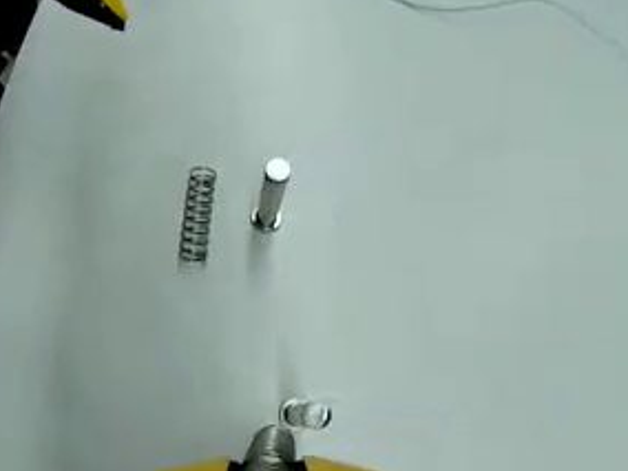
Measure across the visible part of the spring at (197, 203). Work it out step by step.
Actual size: about 5.5 cm
Endpoints: (191, 262), (202, 166)
Size in pixels = sqrt((202 - 191)^2 + (262 - 166)^2) = 97 px
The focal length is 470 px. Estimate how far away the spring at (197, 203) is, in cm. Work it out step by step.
Distance from the camera = focal length * actual size / size in pixels = 470 * 5.5 / 97 = 26.6 cm
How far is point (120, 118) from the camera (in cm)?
28.0
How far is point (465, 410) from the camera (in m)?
0.237
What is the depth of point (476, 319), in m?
0.256
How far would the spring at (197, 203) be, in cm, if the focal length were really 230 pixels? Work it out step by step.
Distance from the camera = focal length * actual size / size in pixels = 230 * 5.5 / 97 = 13.0 cm
